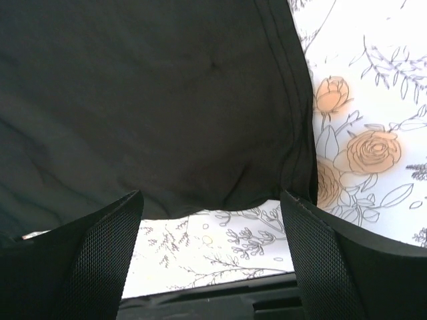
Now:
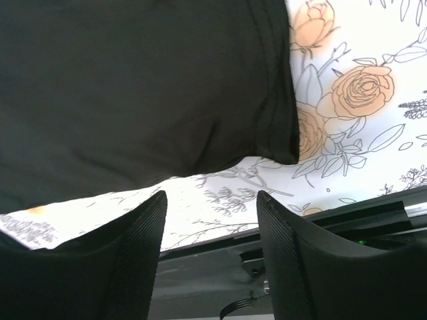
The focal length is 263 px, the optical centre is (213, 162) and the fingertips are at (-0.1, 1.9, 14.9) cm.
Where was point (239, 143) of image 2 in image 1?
[266, 184]
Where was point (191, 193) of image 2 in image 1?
[214, 230]
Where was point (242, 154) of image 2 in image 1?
[266, 195]
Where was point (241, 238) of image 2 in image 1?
[255, 286]
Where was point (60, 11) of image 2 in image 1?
[139, 70]
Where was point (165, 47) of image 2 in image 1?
[213, 101]
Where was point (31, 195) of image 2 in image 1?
[71, 215]
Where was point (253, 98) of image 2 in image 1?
[280, 147]
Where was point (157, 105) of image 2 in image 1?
[199, 145]
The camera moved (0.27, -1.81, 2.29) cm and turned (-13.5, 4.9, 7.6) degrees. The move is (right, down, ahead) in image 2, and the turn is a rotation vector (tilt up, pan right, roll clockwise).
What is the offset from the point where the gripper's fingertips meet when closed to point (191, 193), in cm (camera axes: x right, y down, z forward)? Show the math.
Same point in image 1: (214, 230)
Lens distortion: small
Corrected for the turn = (214, 230) rotated by (13.5, -4.9, -7.6) degrees = (196, 168)
Parallax in y = 168 - 193 = -25 px
Pixels from centre = 168 - 162 = 6 px
Depth = (focal length * move down - pixels from centre * move ahead) / parallax = (263 * (-1.81) - 6 * 2.29) / (-25) = (-476.03 - 13.74) / (-25) = -489.77 / (-25) = 19.6 cm
Right of the camera = (x - centre x) * depth / focal length = (191 - 213) * 19.6 / 263 = -1.6 cm
Down from the camera = (y - centre y) * depth / focal length = (193 - 162) * 19.6 / 263 = 2.3 cm
From the fingertips = (right, down, depth) - fingertips = (-1.6, 2.3, 19.6) - (-0.1, 1.9, 14.9) = (-1.5, 0.4, 4.7) cm
Between the fingers? no
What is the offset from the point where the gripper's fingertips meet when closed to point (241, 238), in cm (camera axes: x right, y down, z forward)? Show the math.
Same point in image 1: (255, 286)
Lens distortion: small
Corrected for the turn = (255, 286) rotated by (13.5, -4.9, -7.6) degrees = (241, 211)
Parallax in y = 211 - 238 = -27 px
Pixels from centre = 211 - 162 = 49 px
Depth = (focal length * move down - pixels from centre * move ahead) / parallax = (263 * (-1.81) - 49 * 2.29) / (-27) = (-476.03 - 112.21) / (-27) = -588.24 / (-27) = 21.8 cm
Right of the camera = (x - centre x) * depth / focal length = (241 - 213) * 21.8 / 263 = 2.3 cm
Down from the camera = (y - centre y) * depth / focal length = (238 - 162) * 21.8 / 263 = 6.3 cm
From the fingertips = (right, down, depth) - fingertips = (2.3, 6.3, 21.8) - (-0.1, 1.9, 14.9) = (2.4, 4.4, 6.9) cm
Between the fingers? no
